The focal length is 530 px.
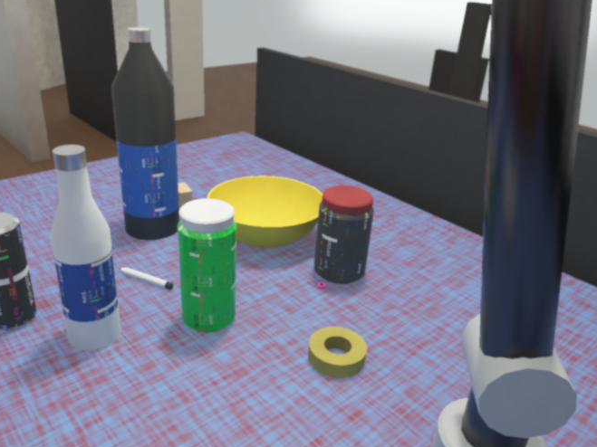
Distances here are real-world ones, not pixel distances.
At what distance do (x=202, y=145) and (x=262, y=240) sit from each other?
53.2 cm

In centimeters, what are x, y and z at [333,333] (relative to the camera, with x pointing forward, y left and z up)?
(63.2, -4.2, -13.0)

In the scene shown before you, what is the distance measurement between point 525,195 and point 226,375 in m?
0.373

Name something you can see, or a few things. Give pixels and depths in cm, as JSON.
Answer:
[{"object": "jar", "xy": [207, 264], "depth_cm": 59.6}, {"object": "pen", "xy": [148, 278], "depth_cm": 72.7}]

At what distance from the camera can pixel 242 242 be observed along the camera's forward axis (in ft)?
2.780

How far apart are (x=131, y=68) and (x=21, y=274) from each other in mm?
313

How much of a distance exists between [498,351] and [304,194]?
1.730 ft

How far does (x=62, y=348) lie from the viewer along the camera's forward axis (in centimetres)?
60.4

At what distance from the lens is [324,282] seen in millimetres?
761

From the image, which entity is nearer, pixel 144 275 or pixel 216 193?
pixel 144 275

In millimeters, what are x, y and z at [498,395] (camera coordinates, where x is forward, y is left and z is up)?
(422, -157, -135)

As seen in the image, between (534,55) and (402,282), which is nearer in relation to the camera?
(534,55)

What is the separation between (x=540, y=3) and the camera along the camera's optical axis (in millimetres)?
306

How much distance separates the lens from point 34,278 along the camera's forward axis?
724mm

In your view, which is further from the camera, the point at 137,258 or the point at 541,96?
the point at 137,258

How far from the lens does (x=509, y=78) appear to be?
33.3 cm

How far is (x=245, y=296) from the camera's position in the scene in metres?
0.719

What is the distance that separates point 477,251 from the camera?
874 mm
